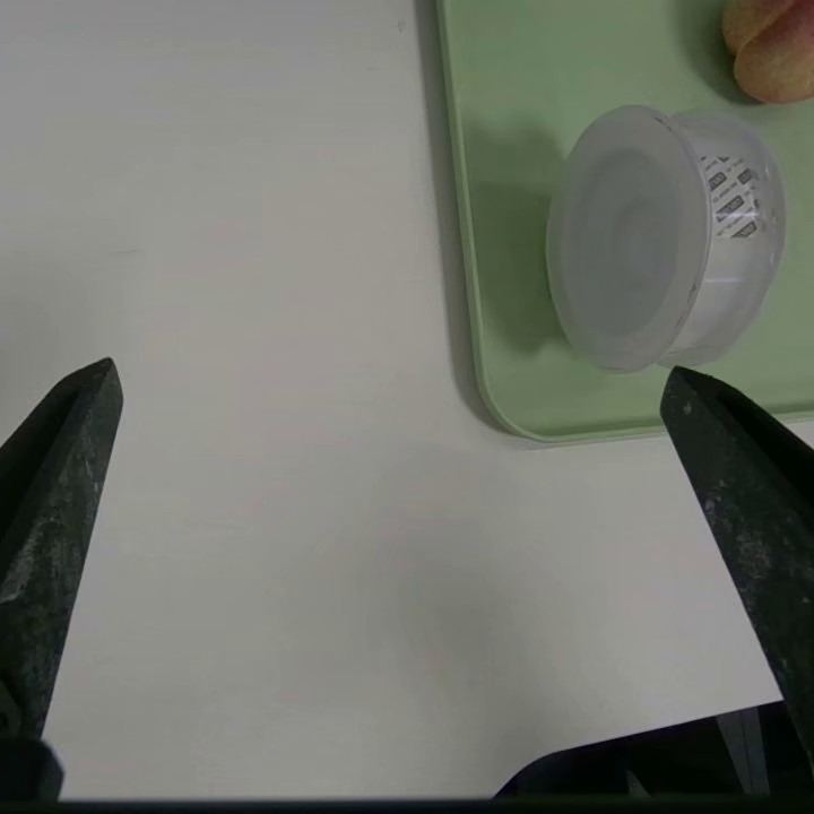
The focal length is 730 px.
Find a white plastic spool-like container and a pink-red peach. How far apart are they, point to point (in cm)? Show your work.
White plastic spool-like container: at (668, 207), depth ≈ 26.5 cm
Pink-red peach: at (799, 41), depth ≈ 33.7 cm
Difference across the image ≈ 13.7 cm
Depth difference = 33.7 − 26.5 = 7.2 cm
Distance = √(difference across the image² + depth difference²) = √(13.7² + 7.2²) = 15.5 cm
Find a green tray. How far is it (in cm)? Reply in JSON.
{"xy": [553, 60], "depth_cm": 35.9}
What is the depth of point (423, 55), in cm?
34.4
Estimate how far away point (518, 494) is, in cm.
33.6
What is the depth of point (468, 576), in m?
0.326
